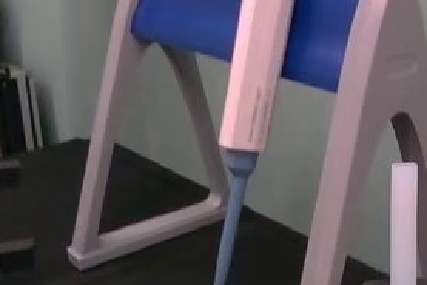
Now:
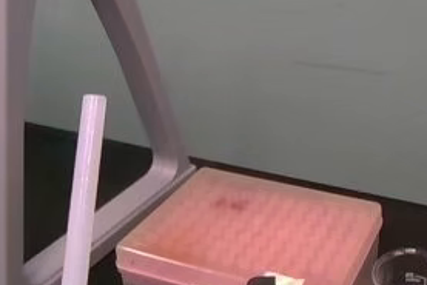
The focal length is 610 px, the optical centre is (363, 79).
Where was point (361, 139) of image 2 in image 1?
out of view
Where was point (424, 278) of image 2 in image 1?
out of view
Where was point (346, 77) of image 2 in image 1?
out of view
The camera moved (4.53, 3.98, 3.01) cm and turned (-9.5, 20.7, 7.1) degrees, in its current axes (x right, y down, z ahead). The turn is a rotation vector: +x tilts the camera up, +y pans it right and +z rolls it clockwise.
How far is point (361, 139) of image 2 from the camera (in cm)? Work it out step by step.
In image 1: out of view, so can't triangulate
Depth ≈ 75.1 cm
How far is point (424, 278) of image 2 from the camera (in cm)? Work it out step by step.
In image 1: out of view, so can't triangulate
Depth ≈ 31.0 cm
